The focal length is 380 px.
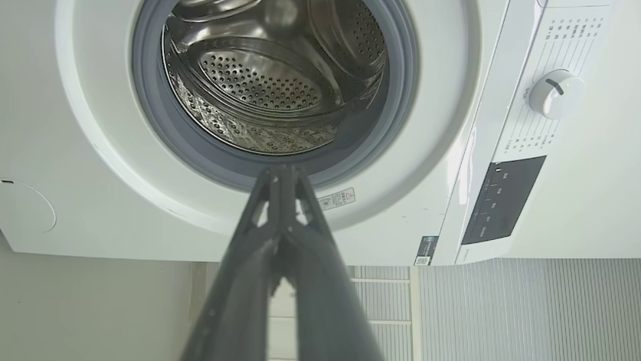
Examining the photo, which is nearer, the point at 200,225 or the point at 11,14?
the point at 11,14

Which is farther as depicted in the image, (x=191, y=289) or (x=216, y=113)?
(x=191, y=289)

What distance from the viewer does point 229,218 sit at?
1.889ft

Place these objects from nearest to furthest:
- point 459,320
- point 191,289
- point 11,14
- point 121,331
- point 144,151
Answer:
1. point 11,14
2. point 144,151
3. point 121,331
4. point 191,289
5. point 459,320

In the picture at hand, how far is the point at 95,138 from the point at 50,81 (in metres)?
0.09

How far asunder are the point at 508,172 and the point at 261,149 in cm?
34.9

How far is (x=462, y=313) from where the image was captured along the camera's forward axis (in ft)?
6.99

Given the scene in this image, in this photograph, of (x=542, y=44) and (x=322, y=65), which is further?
(x=322, y=65)

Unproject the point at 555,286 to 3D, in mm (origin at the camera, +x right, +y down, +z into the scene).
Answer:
(1184, 532, 2018)

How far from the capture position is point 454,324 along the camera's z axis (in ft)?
7.08

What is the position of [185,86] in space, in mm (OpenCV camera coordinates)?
(-187, -130, 502)

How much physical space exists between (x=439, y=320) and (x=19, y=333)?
1.97 metres

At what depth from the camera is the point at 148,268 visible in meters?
1.26

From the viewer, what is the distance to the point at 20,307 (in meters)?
0.66

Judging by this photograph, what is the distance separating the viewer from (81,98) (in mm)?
442

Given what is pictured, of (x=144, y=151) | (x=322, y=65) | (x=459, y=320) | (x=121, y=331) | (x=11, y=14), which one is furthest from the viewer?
(x=459, y=320)

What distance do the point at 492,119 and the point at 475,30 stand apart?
0.12m

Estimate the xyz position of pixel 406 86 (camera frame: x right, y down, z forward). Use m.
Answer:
(0.103, -0.114, 0.459)

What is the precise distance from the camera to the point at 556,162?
567 mm

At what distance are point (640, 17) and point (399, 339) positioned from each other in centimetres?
195.1

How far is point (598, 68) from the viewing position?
48.3cm

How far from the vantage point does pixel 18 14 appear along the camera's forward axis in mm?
368

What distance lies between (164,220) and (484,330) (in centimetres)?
207.3
